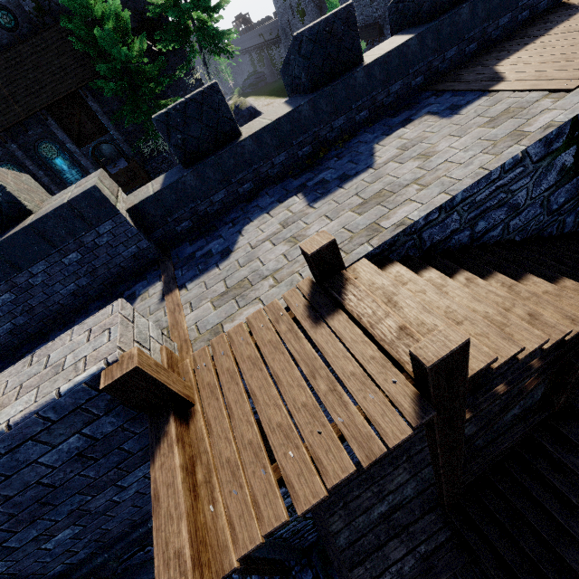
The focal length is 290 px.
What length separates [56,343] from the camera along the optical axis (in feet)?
9.96

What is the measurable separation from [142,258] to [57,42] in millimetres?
23475

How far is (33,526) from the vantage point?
311cm

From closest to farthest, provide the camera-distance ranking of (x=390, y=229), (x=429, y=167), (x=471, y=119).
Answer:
(x=390, y=229)
(x=429, y=167)
(x=471, y=119)

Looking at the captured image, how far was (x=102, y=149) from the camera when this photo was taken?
30.8 metres

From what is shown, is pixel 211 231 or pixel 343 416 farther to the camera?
pixel 211 231

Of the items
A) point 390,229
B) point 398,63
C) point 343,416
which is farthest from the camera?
point 398,63

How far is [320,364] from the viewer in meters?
2.67

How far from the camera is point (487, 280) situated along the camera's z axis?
363 centimetres

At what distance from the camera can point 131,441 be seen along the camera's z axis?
3.04 m

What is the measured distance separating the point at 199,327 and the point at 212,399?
1307 millimetres

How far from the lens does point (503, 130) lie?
4.31 m

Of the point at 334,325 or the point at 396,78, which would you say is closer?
the point at 334,325

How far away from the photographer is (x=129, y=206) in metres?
5.46

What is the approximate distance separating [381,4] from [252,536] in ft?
150

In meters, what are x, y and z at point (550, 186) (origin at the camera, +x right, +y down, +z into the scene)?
(4.08, -1.61, 4.53)

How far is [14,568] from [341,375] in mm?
4491

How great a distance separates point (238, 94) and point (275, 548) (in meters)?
92.8

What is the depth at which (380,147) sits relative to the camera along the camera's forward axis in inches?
215

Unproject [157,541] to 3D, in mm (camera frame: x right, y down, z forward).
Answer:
(-891, 1706, 1960)

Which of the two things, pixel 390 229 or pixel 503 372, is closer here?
pixel 390 229

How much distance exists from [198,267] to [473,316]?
415 centimetres

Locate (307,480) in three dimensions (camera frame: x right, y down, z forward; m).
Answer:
(0.13, 1.37, 2.08)
